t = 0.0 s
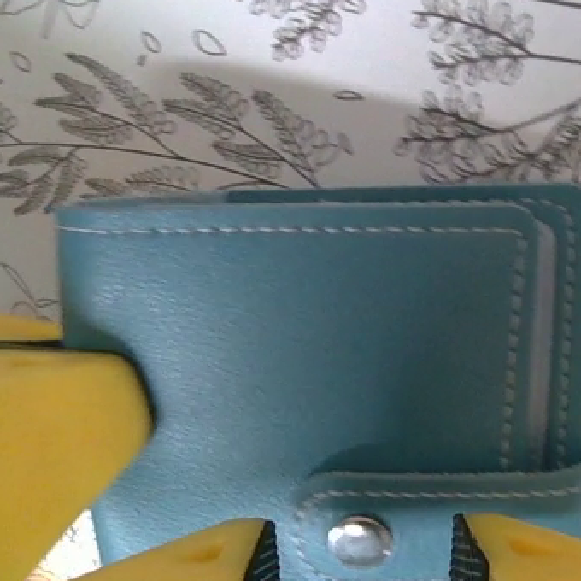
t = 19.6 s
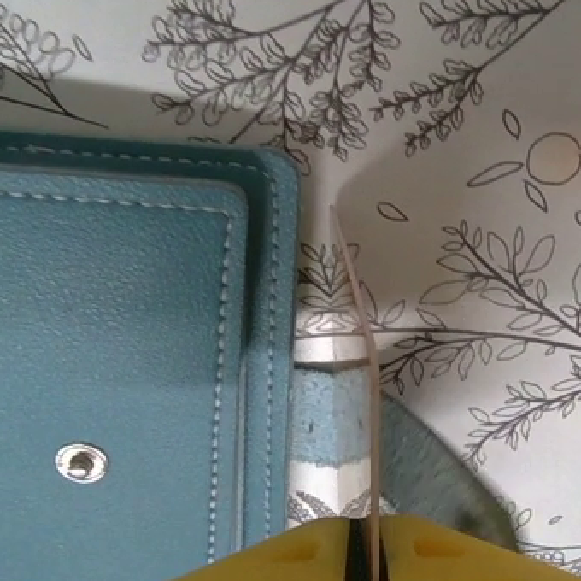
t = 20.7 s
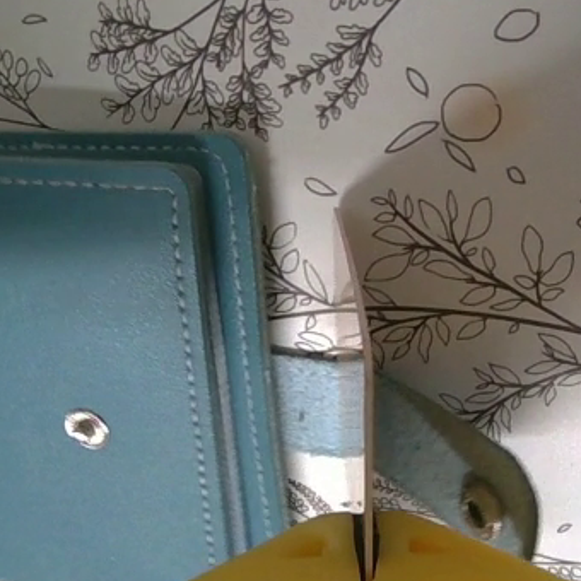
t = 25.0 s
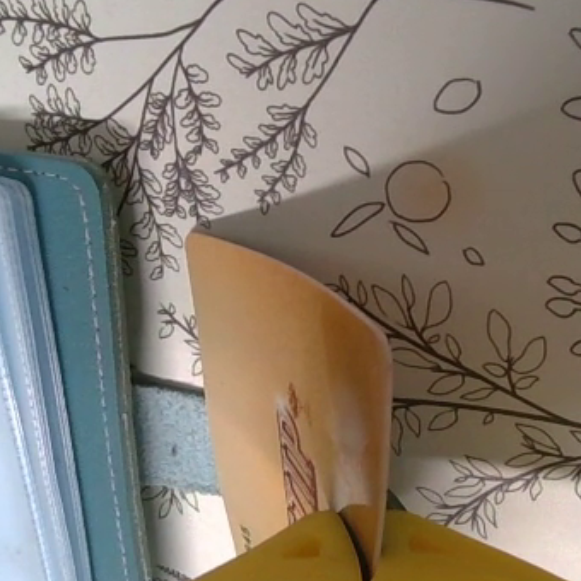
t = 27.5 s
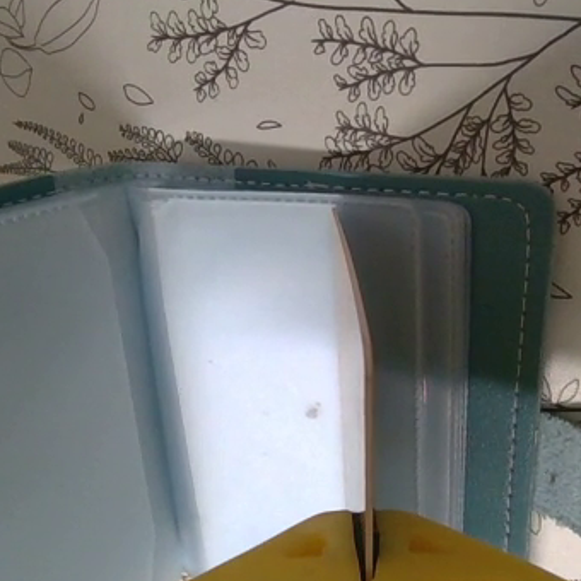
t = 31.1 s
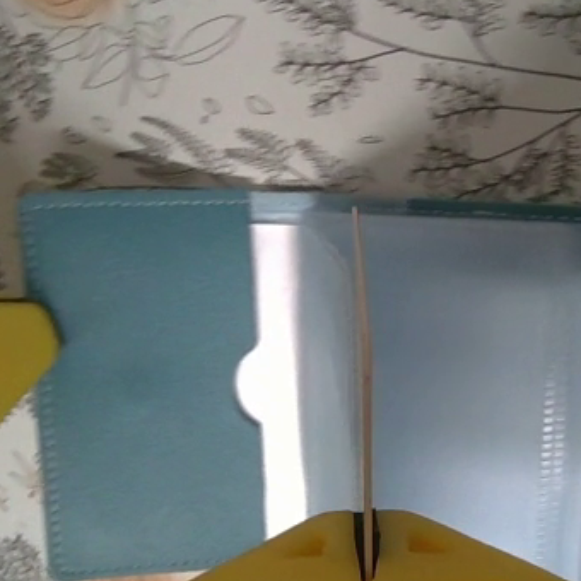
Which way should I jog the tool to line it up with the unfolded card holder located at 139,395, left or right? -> left
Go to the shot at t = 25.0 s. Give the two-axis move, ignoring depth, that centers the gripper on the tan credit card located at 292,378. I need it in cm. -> left: 1.1 cm, up: 1.8 cm
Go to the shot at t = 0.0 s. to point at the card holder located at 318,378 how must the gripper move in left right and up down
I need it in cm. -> left: 0.7 cm, up: 1.6 cm
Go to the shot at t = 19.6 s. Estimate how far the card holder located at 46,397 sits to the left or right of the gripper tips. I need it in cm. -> left: 5.3 cm
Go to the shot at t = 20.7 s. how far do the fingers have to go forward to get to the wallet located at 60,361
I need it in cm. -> 3.7 cm
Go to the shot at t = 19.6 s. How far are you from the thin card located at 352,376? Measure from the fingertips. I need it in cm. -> 3.9 cm
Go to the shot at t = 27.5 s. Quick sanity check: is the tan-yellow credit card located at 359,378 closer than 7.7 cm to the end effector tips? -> yes
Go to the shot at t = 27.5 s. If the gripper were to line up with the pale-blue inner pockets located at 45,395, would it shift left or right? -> left
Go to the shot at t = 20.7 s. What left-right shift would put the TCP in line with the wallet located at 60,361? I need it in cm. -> left: 5.6 cm
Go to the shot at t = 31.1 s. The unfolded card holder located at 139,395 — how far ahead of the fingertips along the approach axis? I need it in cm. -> 7.8 cm
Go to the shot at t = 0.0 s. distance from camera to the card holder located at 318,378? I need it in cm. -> 10.3 cm
